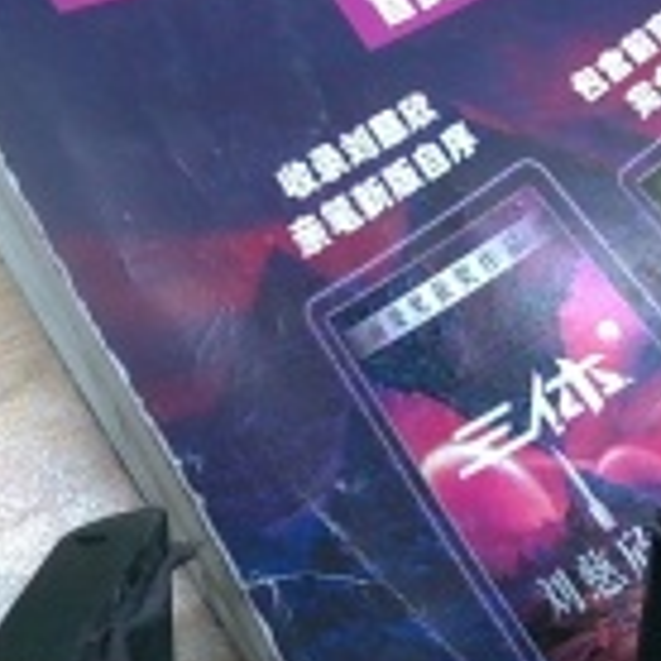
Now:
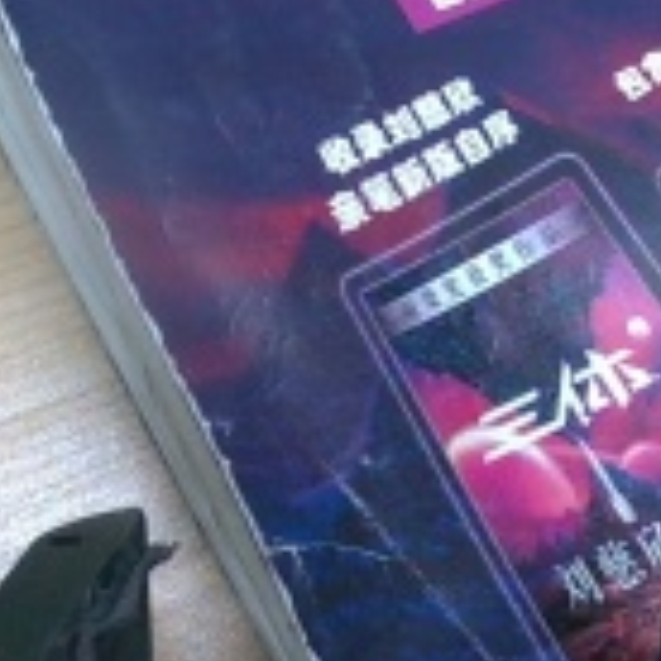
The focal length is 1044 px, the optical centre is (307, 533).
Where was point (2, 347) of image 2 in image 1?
out of view
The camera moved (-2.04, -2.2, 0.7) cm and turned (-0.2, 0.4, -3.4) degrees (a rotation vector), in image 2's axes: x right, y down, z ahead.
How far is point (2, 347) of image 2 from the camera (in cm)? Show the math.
Match in image 1: out of view, so can't triangulate
Estimated depth ≈ 12.0 cm
